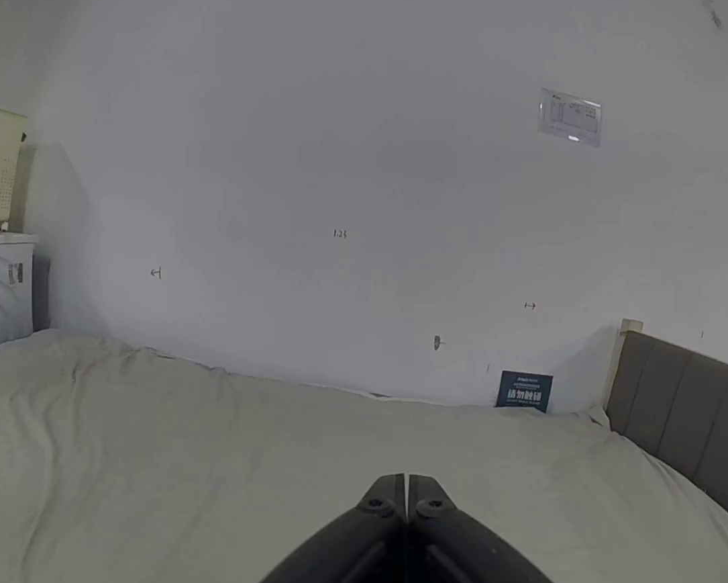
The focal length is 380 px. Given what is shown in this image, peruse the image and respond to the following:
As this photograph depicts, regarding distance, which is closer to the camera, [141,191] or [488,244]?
[488,244]

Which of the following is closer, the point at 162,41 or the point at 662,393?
the point at 662,393

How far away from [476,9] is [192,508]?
4.978 ft

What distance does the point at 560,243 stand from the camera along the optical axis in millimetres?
1063

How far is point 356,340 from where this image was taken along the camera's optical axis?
1.15 m

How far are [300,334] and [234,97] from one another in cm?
81.7

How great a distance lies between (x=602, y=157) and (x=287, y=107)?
102.8cm

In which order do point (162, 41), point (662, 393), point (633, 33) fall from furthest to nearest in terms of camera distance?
point (162, 41) → point (633, 33) → point (662, 393)

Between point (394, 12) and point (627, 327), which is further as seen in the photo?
point (394, 12)

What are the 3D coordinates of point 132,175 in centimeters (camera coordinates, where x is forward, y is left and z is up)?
(120.2, 85.1, 42.4)

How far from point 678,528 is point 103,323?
1.77m

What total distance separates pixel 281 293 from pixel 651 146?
1.34 m

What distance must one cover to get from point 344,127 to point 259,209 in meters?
0.36

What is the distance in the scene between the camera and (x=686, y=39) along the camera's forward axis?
92.2 centimetres

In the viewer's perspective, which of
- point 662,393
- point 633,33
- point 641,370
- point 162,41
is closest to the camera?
point 662,393

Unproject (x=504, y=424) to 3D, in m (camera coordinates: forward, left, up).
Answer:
(0.938, -0.374, -0.359)

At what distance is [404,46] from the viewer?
1.07 m

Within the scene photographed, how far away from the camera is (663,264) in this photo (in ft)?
3.35

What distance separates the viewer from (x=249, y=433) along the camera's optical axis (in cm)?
74.7

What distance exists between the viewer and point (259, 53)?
1119 mm

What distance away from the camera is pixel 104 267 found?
123.9 centimetres

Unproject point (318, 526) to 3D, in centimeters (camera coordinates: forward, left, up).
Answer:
(49.0, 7.6, -34.2)

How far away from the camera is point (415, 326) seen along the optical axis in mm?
1127
